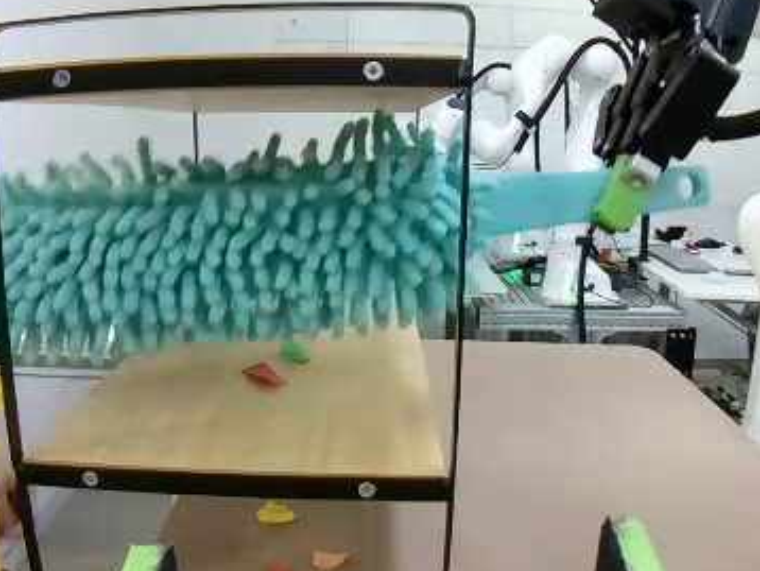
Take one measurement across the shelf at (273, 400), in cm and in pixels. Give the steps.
True size ≈ 19.5 cm
Opposite edges: (83, 400), (432, 400)
Size in the image = 432 - 83 = 349 px
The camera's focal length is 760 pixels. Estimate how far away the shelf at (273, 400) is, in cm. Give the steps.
Distance from the camera = focal length * true size / size in the image = 760 * 19.5 / 349 = 42.5 cm
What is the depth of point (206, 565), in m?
0.547
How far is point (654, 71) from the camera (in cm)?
35.2
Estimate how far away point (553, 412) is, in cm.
85.5
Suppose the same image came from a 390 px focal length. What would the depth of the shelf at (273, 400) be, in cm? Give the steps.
Distance from the camera = focal length * true size / size in the image = 390 * 19.5 / 349 = 21.8 cm
